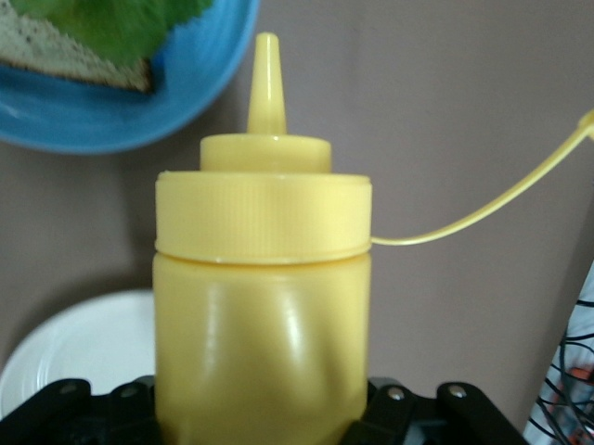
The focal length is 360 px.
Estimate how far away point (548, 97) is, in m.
0.308
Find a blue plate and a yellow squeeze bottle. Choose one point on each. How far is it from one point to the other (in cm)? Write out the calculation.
Blue plate: at (48, 113), depth ≈ 20.8 cm
Yellow squeeze bottle: at (261, 285), depth ≈ 7.2 cm
Difference in the image plane ≈ 15.9 cm
Depth difference = 20.8 - 7.2 = 13.6 cm
Total distance = √(difference in the image plane² + depth difference²) = √(15.9² + 13.6²) = 20.9 cm
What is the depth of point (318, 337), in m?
0.077
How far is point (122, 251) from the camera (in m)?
0.257
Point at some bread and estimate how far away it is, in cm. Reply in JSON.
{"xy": [32, 44], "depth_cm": 19.0}
